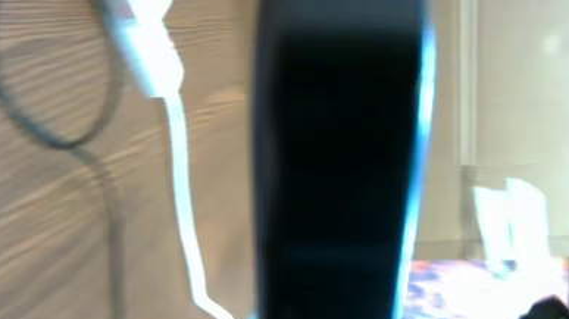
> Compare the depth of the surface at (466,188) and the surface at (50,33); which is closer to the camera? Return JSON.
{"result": "surface at (50,33)"}
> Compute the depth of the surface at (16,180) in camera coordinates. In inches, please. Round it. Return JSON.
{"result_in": 15}
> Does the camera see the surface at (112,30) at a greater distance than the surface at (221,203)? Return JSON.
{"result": false}
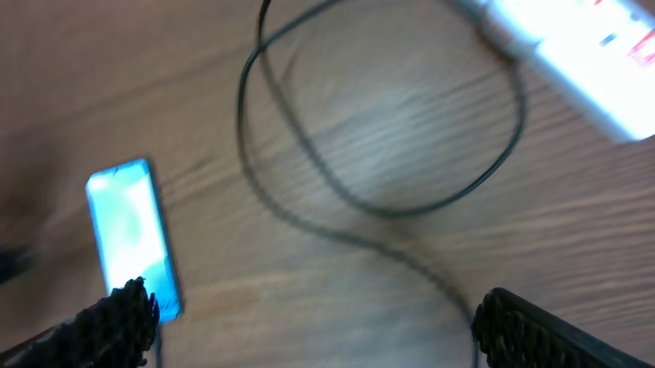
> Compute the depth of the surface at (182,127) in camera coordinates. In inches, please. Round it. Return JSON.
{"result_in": 13}
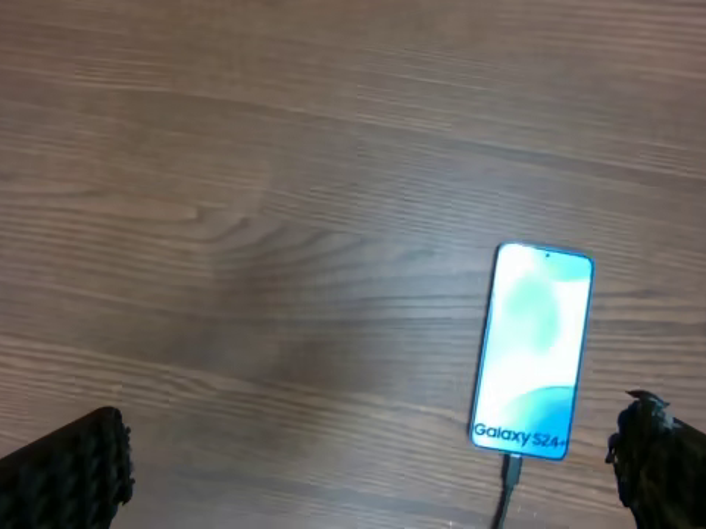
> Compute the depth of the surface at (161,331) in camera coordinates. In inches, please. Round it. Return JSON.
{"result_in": 14}
